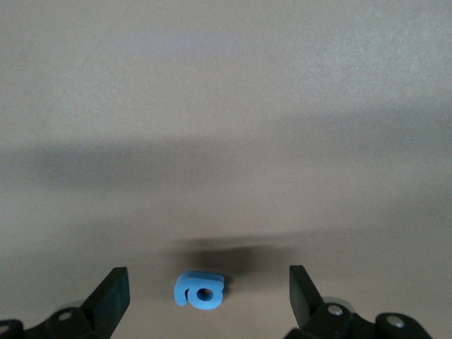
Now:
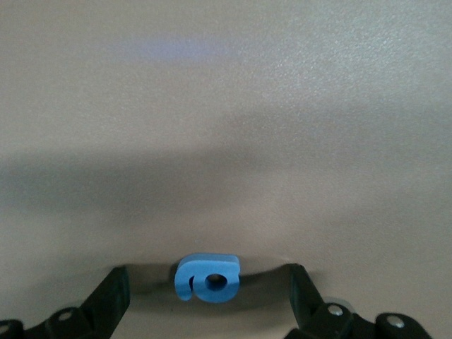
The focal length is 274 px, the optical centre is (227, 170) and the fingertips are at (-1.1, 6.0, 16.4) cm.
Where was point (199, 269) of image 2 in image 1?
[192, 284]
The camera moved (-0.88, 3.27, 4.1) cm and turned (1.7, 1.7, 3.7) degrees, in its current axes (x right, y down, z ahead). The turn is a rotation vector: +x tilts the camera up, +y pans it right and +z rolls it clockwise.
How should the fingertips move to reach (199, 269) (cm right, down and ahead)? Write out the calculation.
In image 1: (192, 284)
Lens distortion: small
With the camera's turn undone = (192, 284) rotated by (-1.7, -1.7, -3.7) degrees = (191, 296)
Shift in y = 296 - 269 = 27 px
Pixels from centre = 296 - 170 = 126 px
Depth = (focal length * move down - pixels from centre * move ahead) / shift = (274 * 3.27 - 126 * 4.1) / 27 = (895.98 - 516.6) / 27 = 379.38 / 27 = 14.1 cm
Right of the camera = (x - centre x) * depth / focal length = (199 - 227) * 14.1 / 274 = -1.4 cm
Down from the camera = (y - centre y) * depth / focal length = (269 - 170) * 14.1 / 274 = 5.1 cm
Offset = (right, down, depth) - fingertips = (-1.4, 5.1, 14.1) - (-1.1, 6.0, 16.4) = (-0.3, -0.9, -2.3) cm
If I closed now, would that point be between the fingertips? maybe
